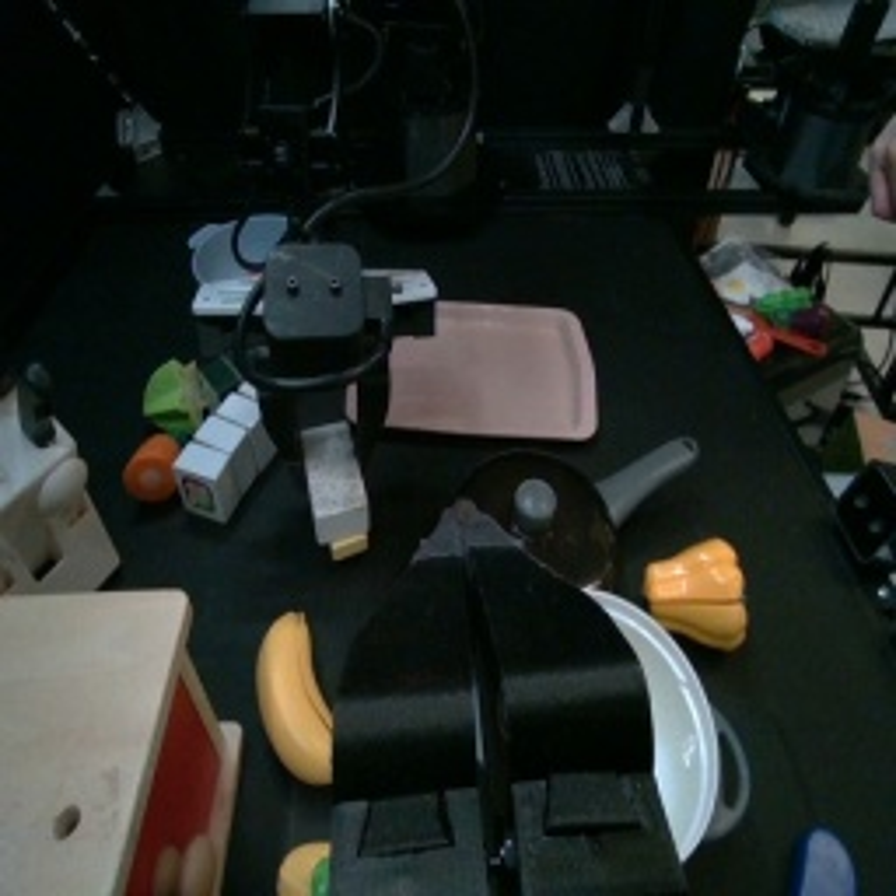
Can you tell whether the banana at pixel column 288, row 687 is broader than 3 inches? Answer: No
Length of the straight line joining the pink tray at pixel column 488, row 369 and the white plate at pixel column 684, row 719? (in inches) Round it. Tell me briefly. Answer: roughly 11 inches
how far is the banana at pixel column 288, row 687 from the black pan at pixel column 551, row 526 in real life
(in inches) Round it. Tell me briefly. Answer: About 7 inches, straight-line.
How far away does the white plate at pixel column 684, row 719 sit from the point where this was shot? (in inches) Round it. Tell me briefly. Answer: 11 inches from the camera.
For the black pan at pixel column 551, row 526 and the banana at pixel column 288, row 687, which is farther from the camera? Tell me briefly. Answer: My answer is the black pan.
